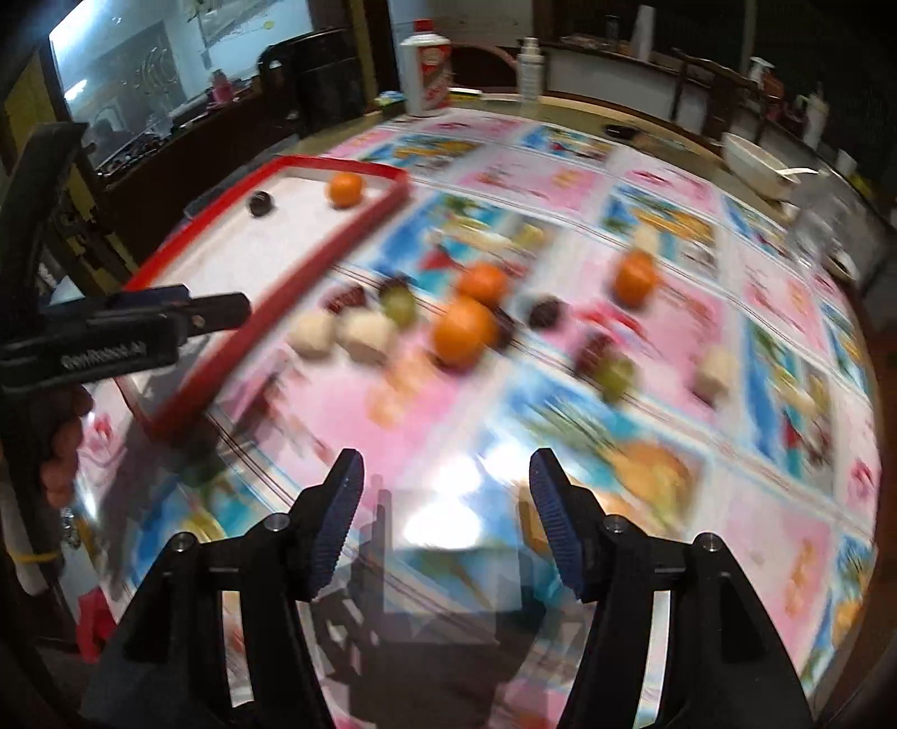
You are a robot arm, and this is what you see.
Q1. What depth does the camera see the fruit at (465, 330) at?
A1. Somewhere near 0.170 m.

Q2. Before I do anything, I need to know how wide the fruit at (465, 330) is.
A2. Roughly 0.028 m.

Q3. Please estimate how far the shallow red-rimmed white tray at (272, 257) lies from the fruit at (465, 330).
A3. Around 0.200 m.

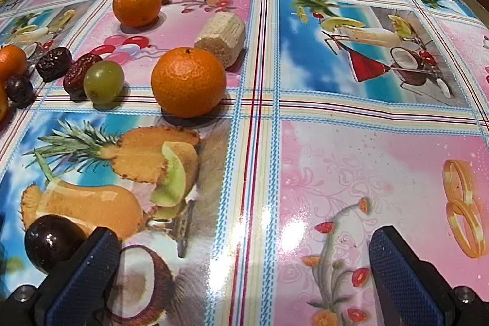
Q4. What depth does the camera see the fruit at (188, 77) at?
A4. Somewhere near 0.131 m.

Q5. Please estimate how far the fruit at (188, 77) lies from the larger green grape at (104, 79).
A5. Around 0.051 m.

